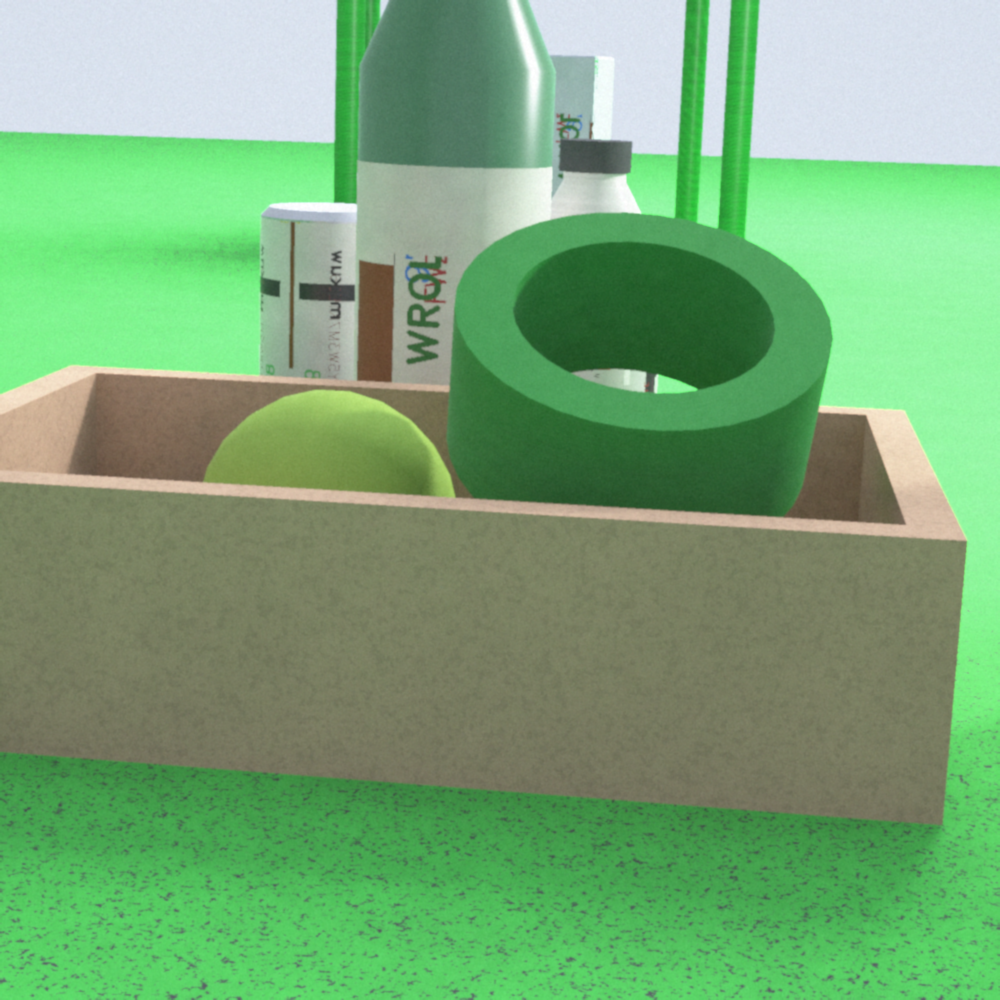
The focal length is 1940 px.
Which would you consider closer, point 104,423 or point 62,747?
point 62,747

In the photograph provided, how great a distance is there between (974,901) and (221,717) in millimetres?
199

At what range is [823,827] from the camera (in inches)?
19.40

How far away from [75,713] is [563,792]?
133mm

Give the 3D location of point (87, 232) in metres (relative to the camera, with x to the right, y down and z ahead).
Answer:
(-0.457, -0.296, 2.147)

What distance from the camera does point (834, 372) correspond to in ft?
4.221

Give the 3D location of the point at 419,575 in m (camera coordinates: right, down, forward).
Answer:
(-0.021, 0.020, 0.501)

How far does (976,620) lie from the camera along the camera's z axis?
0.692 metres

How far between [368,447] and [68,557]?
11.0cm

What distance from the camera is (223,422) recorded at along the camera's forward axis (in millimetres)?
692

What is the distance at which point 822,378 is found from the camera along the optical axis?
54.7cm

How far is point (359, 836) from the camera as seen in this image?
0.476 meters

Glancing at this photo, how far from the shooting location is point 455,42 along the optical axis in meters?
0.715

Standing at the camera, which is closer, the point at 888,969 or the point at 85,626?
the point at 888,969

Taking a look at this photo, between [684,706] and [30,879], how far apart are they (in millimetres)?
168

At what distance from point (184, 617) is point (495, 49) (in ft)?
0.978

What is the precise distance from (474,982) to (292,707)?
130mm

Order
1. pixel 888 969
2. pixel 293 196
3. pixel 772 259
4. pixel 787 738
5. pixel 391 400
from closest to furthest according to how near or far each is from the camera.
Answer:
1. pixel 888 969
2. pixel 787 738
3. pixel 772 259
4. pixel 391 400
5. pixel 293 196

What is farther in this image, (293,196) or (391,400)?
(293,196)

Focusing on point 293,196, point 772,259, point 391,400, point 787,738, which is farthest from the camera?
point 293,196

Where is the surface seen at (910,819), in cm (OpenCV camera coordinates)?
(10.5, 8.2, 49.8)

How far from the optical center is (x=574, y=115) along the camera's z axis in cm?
90.3

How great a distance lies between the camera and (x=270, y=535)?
19.82 inches
